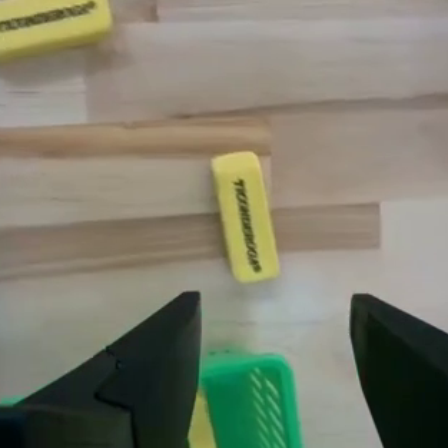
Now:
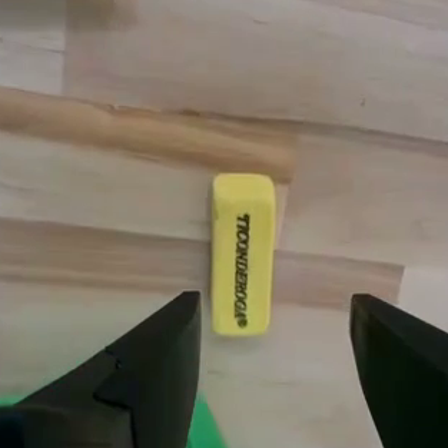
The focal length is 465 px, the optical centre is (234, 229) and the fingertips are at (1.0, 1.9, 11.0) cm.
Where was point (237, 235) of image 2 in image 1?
[237, 197]
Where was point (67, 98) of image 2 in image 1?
[92, 124]
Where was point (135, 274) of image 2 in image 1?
[165, 250]
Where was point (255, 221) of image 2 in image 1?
[248, 184]
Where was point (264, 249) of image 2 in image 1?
[261, 205]
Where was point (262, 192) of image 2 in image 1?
[249, 162]
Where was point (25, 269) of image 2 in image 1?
[79, 263]
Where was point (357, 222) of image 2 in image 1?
[332, 174]
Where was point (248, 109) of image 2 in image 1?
[227, 105]
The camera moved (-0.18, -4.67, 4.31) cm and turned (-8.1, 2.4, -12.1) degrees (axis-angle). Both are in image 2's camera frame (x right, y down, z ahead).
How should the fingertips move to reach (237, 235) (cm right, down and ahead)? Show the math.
Match in image 1: (237, 197)
Lens distortion: small
Without the rotation = (237, 197) rotated by (8.1, -2.4, 12.1) degrees = (231, 130)
Disparity in y = 130 - 235 = -105 px
Pixels from centre = 130 - 229 = -99 px
Depth = (focal length · move down - pixels from centre · move ahead) / disparity = (465 · (-4.67) - (-99) · 4.31) / (-105) = (-2171.55 - (-426.69)) / (-105) = -1744.86 / (-105) = 16.6 cm
Right of the camera = (x - centre x) · depth / focal length = (237 - 234) · 16.6 / 465 = 0.1 cm
Down from the camera = (y - centre y) · depth / focal length = (235 - 229) · 16.6 / 465 = 0.2 cm
Offset = (right, down, depth) - fingertips = (0.1, 0.2, 16.6) - (1.0, 1.9, 11.0) = (-0.9, -1.7, 5.6) cm
Between the fingers? no
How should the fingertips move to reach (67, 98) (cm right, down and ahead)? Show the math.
Match in image 1: (92, 124)
Lens distortion: small
Without the rotation = (92, 124) rotated by (8.1, -2.4, 12.1) degrees = (97, 19)
Disparity in y = 19 - 98 = -79 px
Pixels from centre = 19 - 229 = -210 px
Depth = (focal length · move down - pixels from centre · move ahead) / disparity = (465 · (-4.67) - (-210) · 4.31) / (-79) = (-2171.55 - (-905.1)) / (-79) = -1266.45 / (-79) = 16.0 cm
Right of the camera = (x - centre x) · depth / focal length = (67 - 234) · 16.0 / 465 = -5.7 cm
Down from the camera = (y - centre y) · depth / focal length = (98 - 229) · 16.0 / 465 = -4.5 cm
Offset = (right, down, depth) - fingertips = (-5.7, -4.5, 16.0) - (1.0, 1.9, 11.0) = (-6.7, -6.4, 5.0) cm
Between the fingers? no
